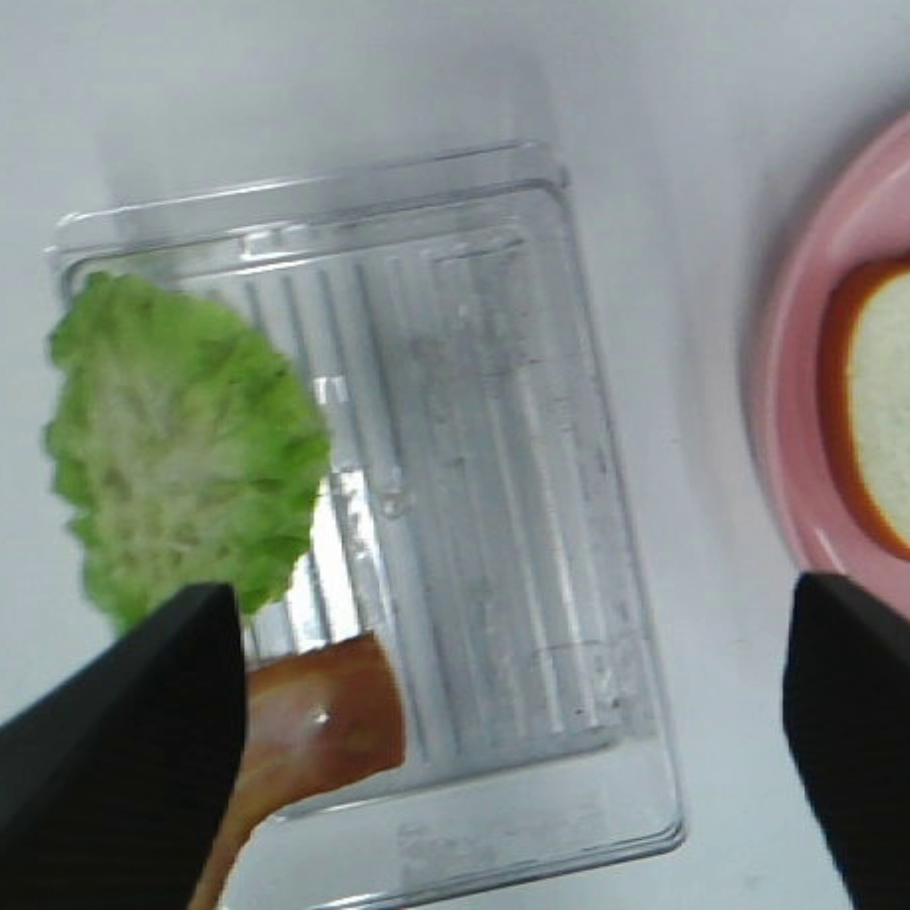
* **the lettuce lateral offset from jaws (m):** 0.09 to the left
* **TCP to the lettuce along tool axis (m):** 0.16
